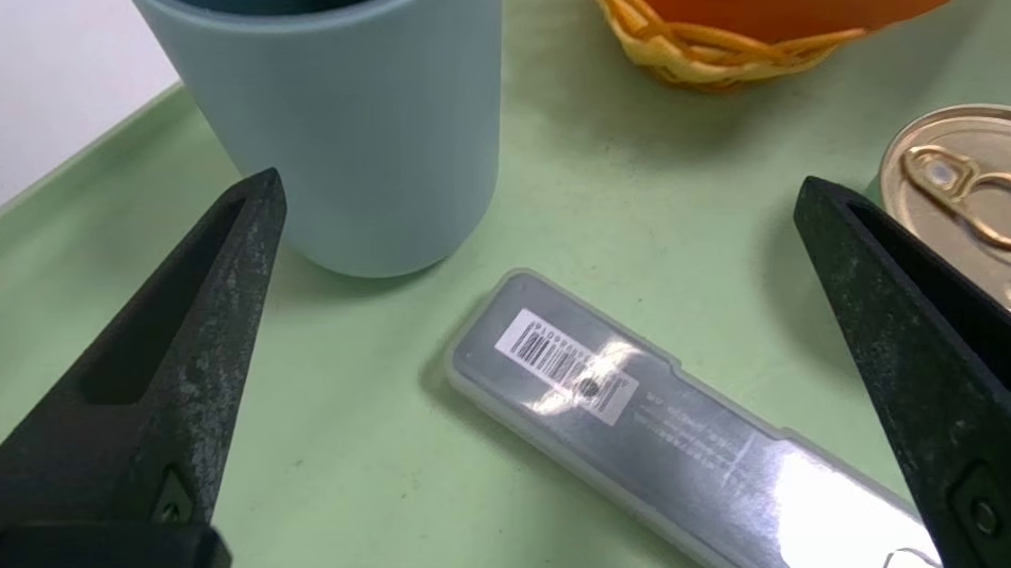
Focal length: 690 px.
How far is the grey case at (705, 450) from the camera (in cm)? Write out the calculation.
Physical size ~ 3.4 cm
Edges: (656, 531), (733, 405)
Apparent size = sqrt((733 - 656)**2 + (531 - 405)**2) = 148 px
Distance from the camera = focal length * physical size / apparent size = 690 * 3.4 / 148 = 15.9 cm
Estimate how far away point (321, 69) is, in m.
0.112
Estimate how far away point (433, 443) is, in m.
0.173
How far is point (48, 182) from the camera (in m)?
0.206
